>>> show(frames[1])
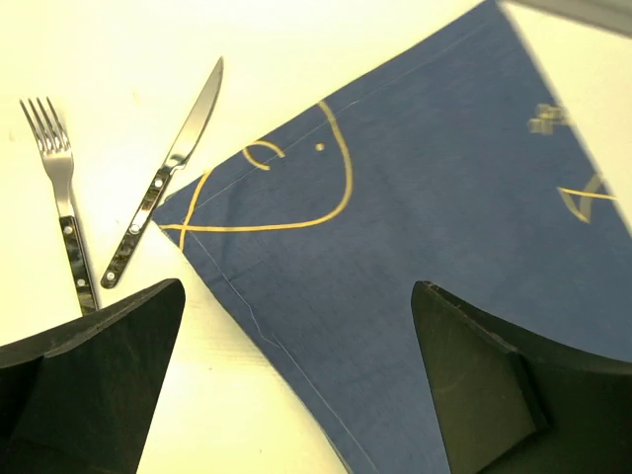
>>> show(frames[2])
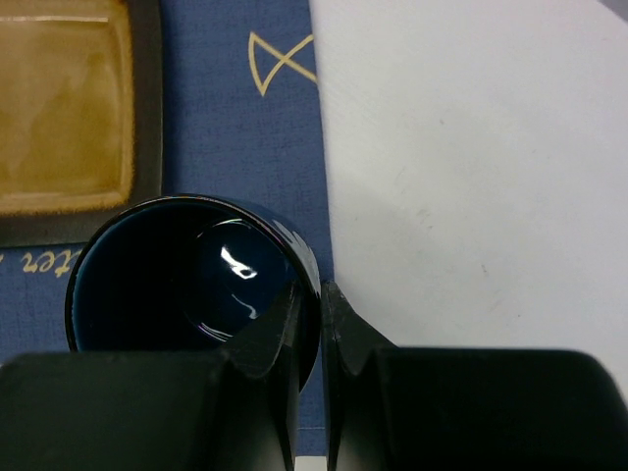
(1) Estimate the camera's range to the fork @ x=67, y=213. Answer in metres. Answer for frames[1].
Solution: about 0.331 meters
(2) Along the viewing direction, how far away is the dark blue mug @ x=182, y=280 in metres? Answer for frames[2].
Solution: about 0.190 meters
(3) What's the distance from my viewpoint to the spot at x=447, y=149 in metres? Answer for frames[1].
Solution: about 0.401 meters
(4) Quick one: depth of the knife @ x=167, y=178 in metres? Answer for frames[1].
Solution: about 0.346 meters
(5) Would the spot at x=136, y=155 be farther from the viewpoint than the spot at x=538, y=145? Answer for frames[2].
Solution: nope
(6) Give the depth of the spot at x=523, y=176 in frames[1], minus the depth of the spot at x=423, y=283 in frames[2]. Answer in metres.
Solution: 0.120 meters
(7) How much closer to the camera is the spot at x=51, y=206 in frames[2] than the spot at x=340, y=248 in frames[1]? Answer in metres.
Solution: 0.110 meters
